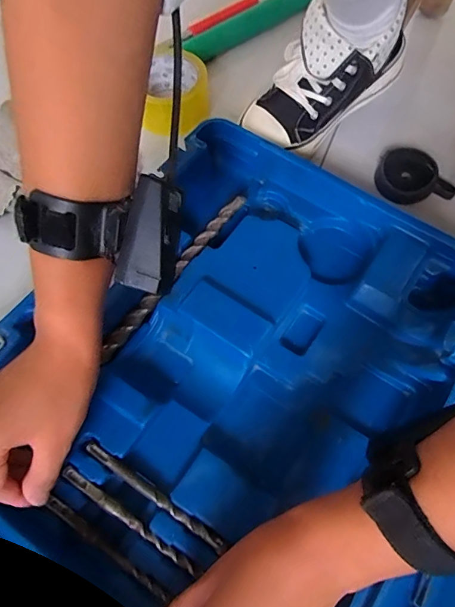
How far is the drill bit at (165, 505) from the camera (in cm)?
31.1
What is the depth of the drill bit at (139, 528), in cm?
30.3
